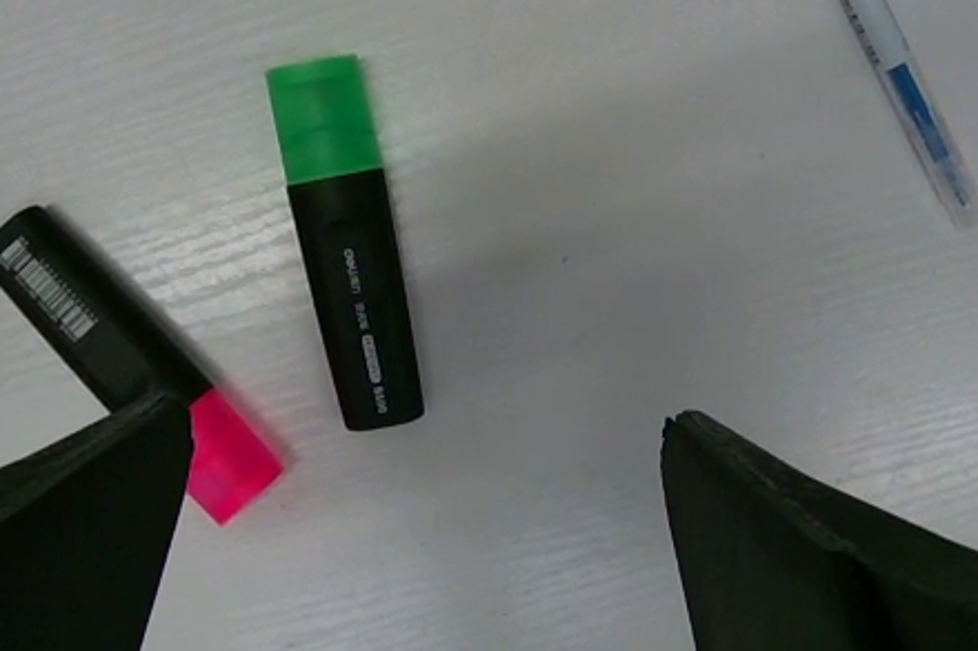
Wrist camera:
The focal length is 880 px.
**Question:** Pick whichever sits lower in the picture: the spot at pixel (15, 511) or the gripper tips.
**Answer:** In the picture, the spot at pixel (15, 511) appears lower than the gripper tips.

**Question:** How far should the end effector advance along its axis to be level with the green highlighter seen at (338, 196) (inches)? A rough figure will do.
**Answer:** About 4 inches, forward only.

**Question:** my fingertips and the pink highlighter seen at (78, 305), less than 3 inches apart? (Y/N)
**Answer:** N

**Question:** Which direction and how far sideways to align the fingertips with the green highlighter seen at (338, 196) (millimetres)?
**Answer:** 27 millimetres to the left, approximately.

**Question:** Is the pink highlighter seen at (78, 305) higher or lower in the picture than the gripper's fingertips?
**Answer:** In the picture, the pink highlighter seen at (78, 305) appears higher than the gripper's fingertips.

